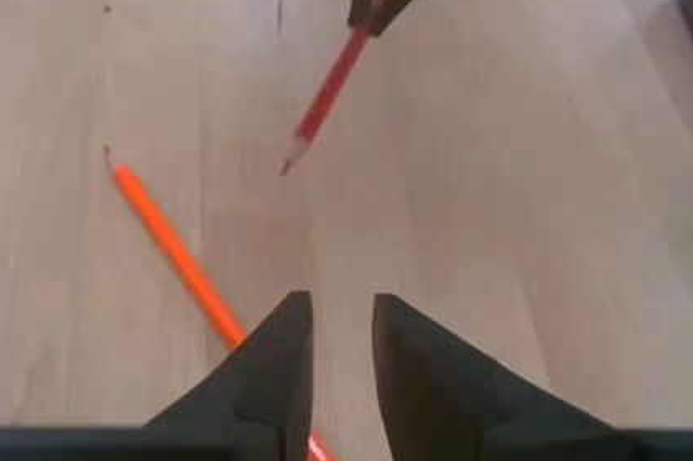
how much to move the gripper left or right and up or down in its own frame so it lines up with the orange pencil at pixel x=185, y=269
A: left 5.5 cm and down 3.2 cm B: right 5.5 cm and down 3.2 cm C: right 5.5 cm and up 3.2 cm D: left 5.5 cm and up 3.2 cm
A
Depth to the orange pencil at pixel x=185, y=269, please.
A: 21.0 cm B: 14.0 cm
A
